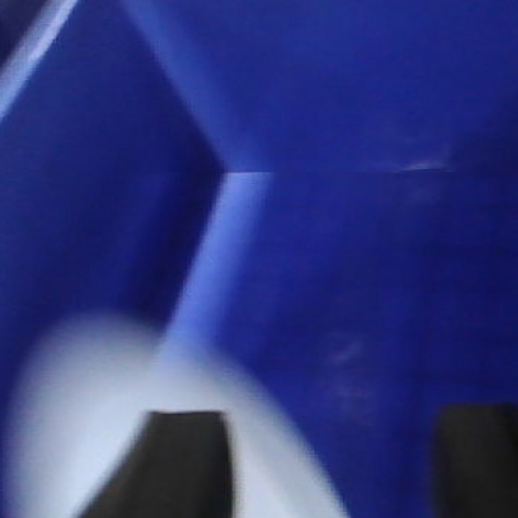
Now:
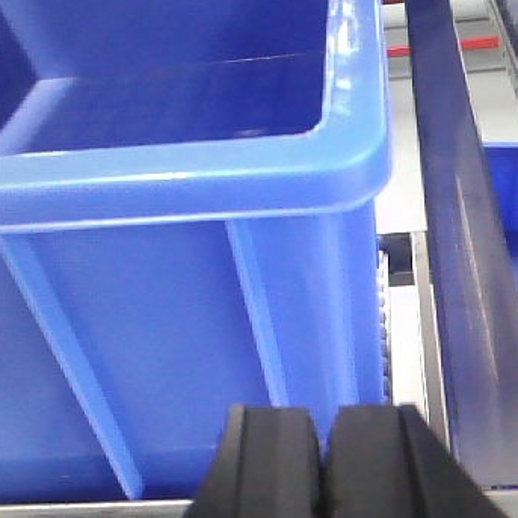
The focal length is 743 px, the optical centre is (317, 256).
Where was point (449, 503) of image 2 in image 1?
on the gripper
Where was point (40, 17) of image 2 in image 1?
[232, 107]
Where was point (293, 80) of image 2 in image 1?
out of view
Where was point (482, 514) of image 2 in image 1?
on the gripper
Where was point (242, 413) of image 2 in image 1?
moved
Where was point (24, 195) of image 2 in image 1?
out of view
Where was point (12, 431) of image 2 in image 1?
out of view
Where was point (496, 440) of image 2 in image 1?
out of view
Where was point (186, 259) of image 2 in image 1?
out of view
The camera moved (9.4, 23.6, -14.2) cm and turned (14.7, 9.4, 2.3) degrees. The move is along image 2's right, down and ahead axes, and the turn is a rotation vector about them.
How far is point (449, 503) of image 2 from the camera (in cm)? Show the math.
In image 1: it moves with the camera, so can't triangulate
Estimated depth ≈ 8.5 cm
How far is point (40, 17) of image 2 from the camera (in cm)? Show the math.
In image 1: (232, 107)
Lens distortion: small
Without the rotation = (232, 107) rotated by (-14.7, -9.4, -2.3) degrees = (105, 304)
Shift in y = 304 - 17 = 287 px
Pixels from centre = 304 - 256 = 48 px
Depth = (focal length × move down - pixels from centre × move ahead) / shift = (743 × 23.6 - 48 × (-14.2)) / 287 = (17534.8 - (-681.6)) / 287 = 18216.4 / 287 = 63.5 cm
